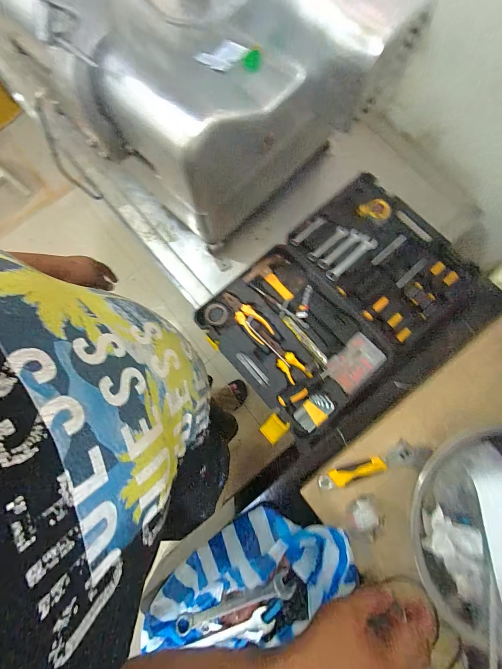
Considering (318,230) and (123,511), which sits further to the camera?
(318,230)

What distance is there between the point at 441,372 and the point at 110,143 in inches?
29.08

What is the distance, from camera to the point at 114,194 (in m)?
0.803

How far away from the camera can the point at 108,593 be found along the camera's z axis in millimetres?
189

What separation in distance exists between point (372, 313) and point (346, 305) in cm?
5.7

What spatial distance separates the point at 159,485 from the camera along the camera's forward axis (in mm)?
249

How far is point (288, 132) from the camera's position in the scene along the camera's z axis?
1.826ft

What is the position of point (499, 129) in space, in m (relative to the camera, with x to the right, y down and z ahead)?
(0.548, -0.451, 0.658)

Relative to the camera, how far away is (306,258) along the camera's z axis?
0.679 m

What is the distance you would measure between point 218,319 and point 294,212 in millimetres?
320

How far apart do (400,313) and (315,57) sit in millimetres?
482

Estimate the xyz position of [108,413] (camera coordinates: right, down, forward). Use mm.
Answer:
(-107, 60, 224)

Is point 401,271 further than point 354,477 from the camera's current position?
Yes

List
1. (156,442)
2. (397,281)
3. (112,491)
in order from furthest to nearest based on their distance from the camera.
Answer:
(397,281) → (156,442) → (112,491)

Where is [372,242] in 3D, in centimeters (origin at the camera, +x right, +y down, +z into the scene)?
(27.4, -20.9, 67.5)

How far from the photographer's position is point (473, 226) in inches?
28.37

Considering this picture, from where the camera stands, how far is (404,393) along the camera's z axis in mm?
569

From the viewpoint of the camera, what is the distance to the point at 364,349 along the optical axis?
2.058 feet

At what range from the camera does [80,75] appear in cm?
44.4

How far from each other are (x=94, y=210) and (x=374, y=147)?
1.538 m

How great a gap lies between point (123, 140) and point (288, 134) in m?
0.299

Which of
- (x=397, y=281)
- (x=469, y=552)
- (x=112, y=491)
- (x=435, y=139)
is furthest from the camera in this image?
(x=435, y=139)
